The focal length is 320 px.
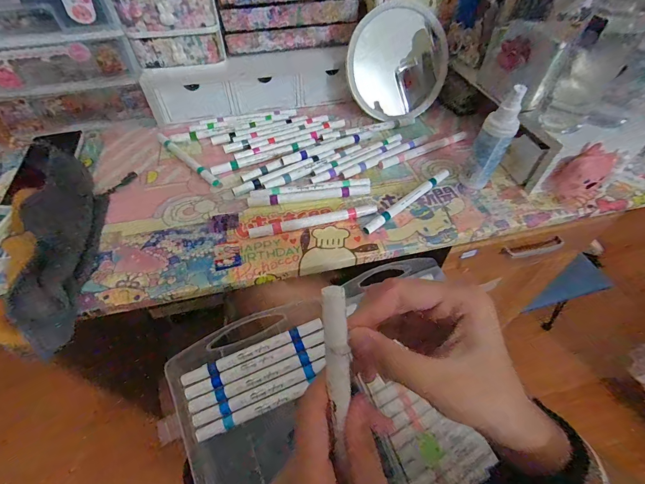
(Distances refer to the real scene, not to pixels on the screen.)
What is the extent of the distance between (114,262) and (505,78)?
0.541 meters

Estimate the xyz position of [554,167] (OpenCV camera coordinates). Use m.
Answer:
(0.302, -0.097, 0.421)

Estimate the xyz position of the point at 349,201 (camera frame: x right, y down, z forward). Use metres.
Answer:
(0.036, -0.055, 0.434)

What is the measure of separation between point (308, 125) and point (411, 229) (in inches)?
10.20

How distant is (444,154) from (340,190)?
0.607 ft

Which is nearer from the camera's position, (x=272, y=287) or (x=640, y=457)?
(x=272, y=287)

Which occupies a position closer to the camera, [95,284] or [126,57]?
[95,284]

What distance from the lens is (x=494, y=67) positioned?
0.445m

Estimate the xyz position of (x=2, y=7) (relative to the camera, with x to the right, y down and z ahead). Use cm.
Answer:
(-41.2, -30.1, 41.6)

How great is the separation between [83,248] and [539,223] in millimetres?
559

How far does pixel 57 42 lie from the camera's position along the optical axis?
453 millimetres

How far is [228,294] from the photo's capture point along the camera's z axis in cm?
36.1

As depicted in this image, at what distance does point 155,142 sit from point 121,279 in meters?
0.255

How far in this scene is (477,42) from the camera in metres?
0.488

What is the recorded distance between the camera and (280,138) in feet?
1.672

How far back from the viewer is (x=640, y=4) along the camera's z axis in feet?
1.002

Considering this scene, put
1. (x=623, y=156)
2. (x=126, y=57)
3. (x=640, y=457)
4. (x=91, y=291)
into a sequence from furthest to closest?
(x=640, y=457) → (x=126, y=57) → (x=623, y=156) → (x=91, y=291)

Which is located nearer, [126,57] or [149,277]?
[149,277]

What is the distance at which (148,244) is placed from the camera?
1.281ft

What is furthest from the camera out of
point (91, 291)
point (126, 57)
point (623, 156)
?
point (126, 57)

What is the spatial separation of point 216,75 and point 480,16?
0.413m

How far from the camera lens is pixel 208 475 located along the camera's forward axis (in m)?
0.318

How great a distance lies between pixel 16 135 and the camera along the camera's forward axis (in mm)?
515
